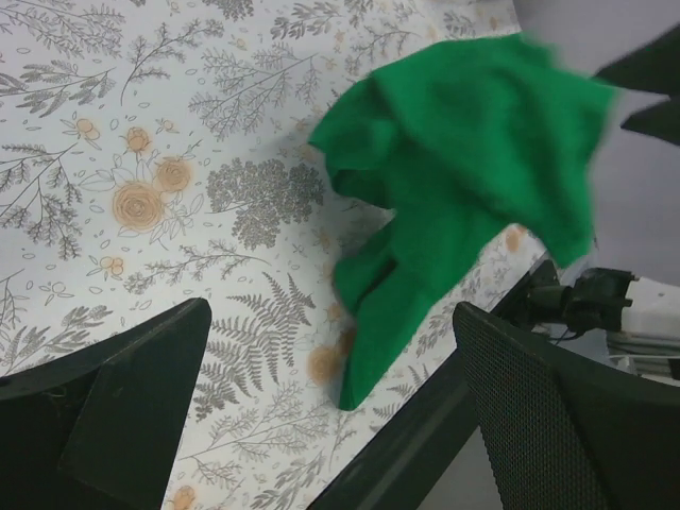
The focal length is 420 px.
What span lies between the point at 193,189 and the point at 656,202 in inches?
32.17

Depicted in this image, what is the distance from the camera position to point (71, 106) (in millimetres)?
315

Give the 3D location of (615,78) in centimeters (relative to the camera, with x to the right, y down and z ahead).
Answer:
(21.9, -13.9, 31.6)

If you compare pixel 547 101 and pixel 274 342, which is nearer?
pixel 547 101

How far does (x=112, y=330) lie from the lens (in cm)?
32.4

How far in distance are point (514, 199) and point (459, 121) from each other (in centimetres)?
6.9

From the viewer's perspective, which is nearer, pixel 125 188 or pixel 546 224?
pixel 546 224

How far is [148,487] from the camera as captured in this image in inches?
4.05

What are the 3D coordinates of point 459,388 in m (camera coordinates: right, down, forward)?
(0.177, 0.179, 0.576)

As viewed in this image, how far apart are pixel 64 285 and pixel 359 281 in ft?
0.846

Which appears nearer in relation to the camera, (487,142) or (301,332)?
(487,142)

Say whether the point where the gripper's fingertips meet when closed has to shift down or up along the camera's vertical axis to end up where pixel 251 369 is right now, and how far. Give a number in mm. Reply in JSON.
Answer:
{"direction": "down", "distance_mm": 86}

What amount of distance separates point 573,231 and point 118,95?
0.369 m

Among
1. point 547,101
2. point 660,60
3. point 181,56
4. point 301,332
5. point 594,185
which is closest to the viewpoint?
point 547,101

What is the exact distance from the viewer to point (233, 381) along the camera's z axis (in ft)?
1.251

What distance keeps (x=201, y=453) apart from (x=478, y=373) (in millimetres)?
316

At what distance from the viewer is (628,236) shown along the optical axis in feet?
2.679

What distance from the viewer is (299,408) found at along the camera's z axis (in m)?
0.422

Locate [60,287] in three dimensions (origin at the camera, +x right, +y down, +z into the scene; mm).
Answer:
(-201, 21, 305)

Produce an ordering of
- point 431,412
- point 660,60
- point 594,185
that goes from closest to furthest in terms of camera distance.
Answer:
point 660,60
point 431,412
point 594,185

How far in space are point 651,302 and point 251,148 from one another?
54.1cm

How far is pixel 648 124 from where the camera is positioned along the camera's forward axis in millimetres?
284

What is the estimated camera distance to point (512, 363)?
0.325ft

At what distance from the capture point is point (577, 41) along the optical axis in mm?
713

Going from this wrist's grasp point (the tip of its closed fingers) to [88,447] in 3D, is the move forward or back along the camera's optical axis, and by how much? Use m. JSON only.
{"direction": "back", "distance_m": 0.071}

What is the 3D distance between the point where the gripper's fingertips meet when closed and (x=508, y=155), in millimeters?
215

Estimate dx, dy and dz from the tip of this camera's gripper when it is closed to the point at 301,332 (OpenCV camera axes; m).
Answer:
(-0.030, 0.057, 0.278)
